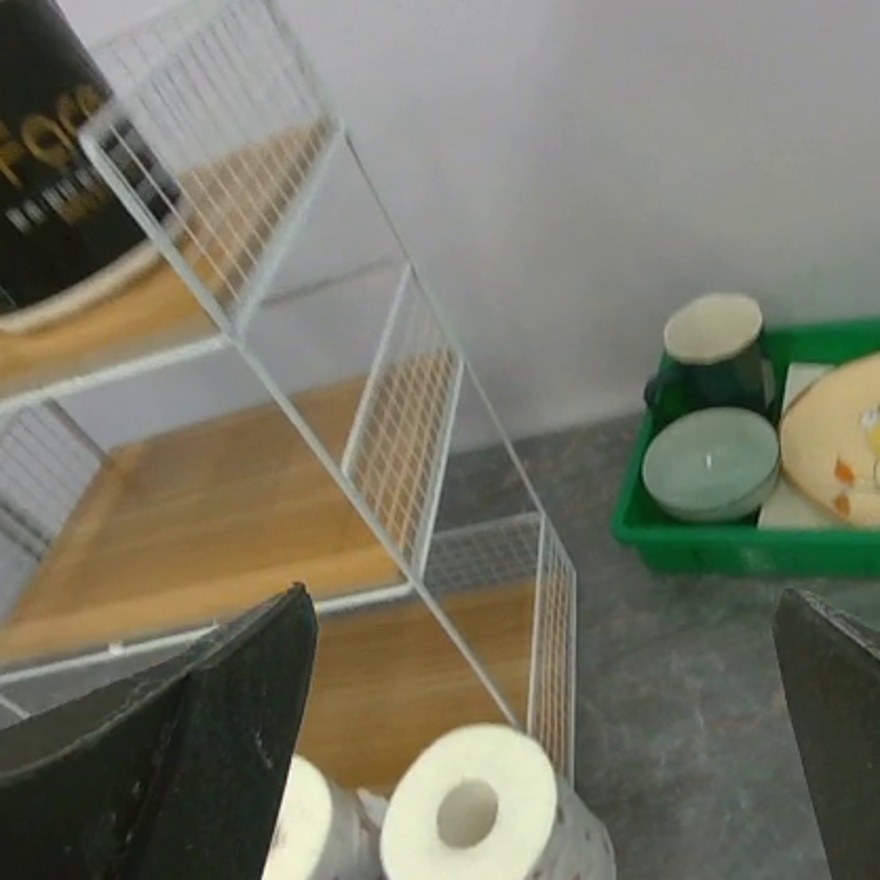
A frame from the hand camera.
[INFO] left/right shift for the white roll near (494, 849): 2.9 cm to the left
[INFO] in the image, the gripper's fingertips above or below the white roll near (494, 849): above
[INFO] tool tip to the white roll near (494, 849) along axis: 6.1 cm
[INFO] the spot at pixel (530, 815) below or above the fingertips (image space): below
